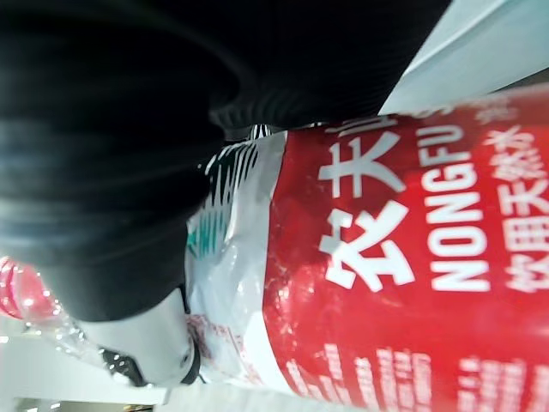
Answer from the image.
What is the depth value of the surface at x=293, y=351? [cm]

6.7 centimetres from the camera.

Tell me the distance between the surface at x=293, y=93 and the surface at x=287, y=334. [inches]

It comes to 2.4 inches.

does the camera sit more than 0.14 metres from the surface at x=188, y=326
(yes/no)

No

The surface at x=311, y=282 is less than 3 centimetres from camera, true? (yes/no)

No

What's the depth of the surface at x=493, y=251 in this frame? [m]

The depth is 0.051 metres.

